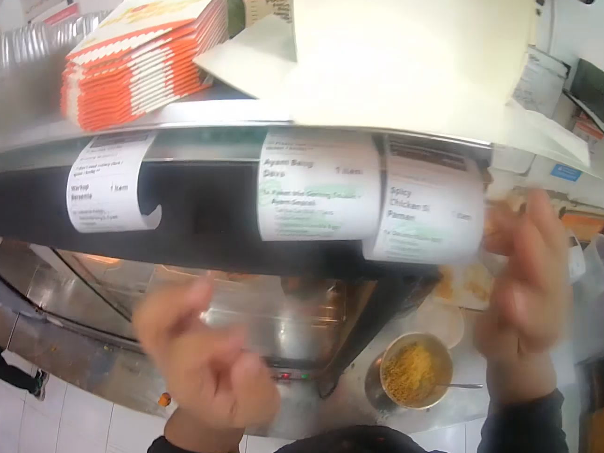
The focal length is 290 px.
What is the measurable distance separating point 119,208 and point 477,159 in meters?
0.20

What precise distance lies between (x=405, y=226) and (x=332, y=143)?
5.4 centimetres

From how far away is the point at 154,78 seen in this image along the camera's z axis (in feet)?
0.41

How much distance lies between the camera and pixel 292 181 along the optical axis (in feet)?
0.42

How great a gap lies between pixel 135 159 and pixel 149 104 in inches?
1.19

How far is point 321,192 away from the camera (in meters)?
0.13

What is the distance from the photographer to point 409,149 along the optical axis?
0.14 metres

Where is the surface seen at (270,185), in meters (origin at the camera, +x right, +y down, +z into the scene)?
(-0.014, -0.019, 0.129)

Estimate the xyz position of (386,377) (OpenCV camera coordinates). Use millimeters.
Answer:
(207, 363, 604)

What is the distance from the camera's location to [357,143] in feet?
0.46

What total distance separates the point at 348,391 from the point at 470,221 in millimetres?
630

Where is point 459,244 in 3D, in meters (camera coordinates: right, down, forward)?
(0.079, 0.009, 0.129)

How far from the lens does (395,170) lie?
13.0 cm

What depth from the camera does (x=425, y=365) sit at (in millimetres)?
596

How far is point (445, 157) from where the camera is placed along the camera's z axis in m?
0.14

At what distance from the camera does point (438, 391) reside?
22.13 inches
